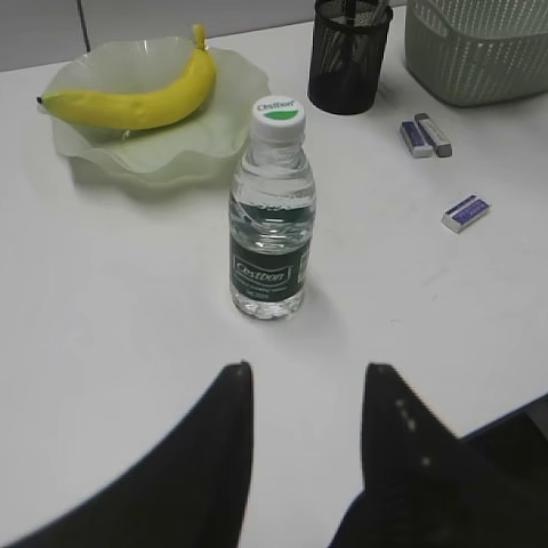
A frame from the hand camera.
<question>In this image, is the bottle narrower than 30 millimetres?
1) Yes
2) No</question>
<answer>2</answer>
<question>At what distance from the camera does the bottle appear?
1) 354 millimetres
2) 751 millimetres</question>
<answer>1</answer>
